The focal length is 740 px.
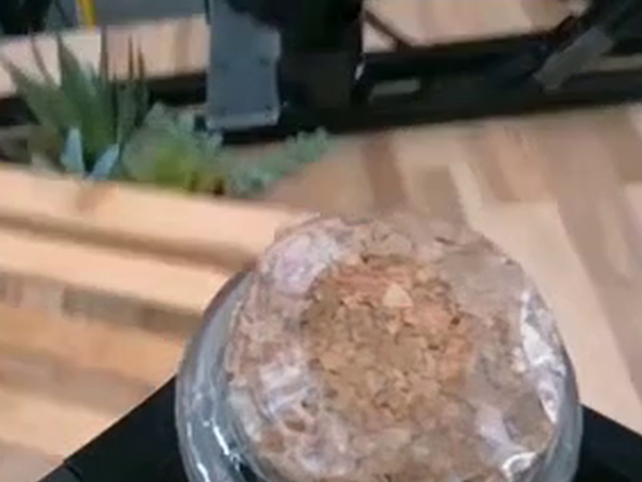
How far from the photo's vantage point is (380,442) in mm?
65

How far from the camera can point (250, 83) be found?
1.855 feet

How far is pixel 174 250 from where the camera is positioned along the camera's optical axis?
0.243m

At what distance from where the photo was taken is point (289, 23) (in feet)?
1.539

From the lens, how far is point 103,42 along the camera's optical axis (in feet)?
2.134

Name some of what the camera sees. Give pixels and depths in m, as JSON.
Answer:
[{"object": "cork stopper", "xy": [378, 419], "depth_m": 0.066}]

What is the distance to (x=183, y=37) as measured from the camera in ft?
2.181

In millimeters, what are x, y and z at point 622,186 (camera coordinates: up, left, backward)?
(35, -194, -494)

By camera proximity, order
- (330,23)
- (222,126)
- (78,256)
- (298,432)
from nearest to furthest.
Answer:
(298,432)
(78,256)
(330,23)
(222,126)

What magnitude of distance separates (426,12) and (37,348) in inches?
20.93

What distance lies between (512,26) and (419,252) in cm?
60.4

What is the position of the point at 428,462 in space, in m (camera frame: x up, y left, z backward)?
(-0.020, -0.009, -0.065)

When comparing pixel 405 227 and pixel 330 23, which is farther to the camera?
pixel 330 23

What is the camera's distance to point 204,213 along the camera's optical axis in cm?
25.1

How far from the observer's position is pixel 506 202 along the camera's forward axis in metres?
0.490

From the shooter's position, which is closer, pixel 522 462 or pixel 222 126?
pixel 522 462

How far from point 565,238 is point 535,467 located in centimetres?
41.7

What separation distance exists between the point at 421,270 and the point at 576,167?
0.465 metres
